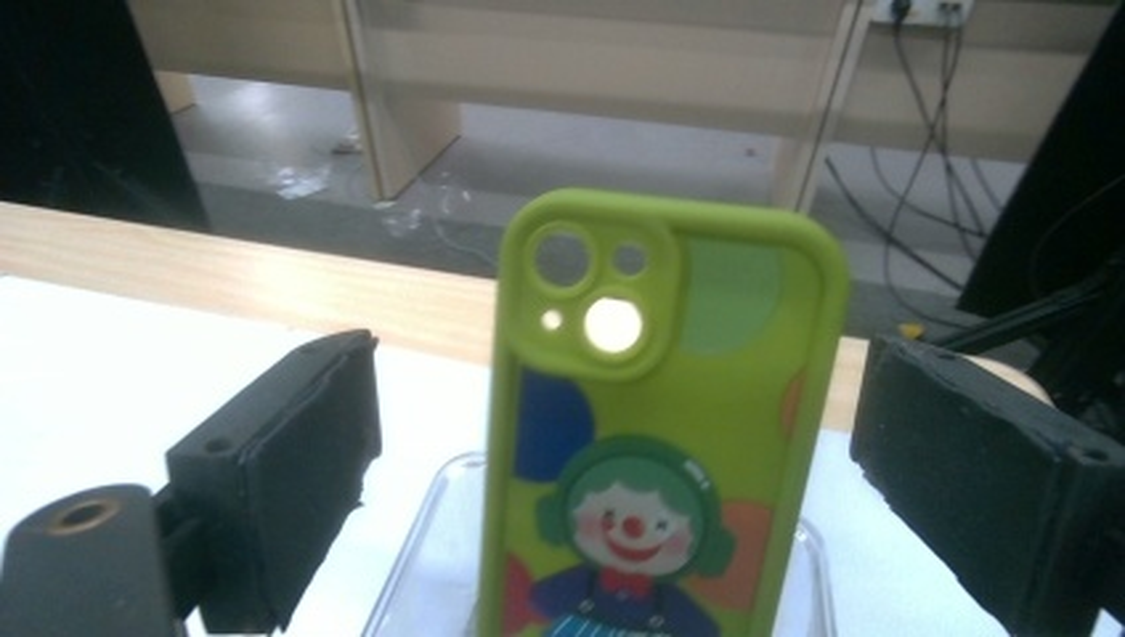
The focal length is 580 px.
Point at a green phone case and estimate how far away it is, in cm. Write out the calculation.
Position in the image: (664, 425)
Edges: (492, 410), (815, 431)
Span in the image = √((815 - 492)² + (431 - 410)²) = 324 px
Physical span ≈ 7.5 cm
Distance = focal length · physical span / span in the image = 580 · 7.5 / 324 = 13.4 cm
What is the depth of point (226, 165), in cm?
192.2
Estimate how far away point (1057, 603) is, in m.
0.064
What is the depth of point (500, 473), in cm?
14.6
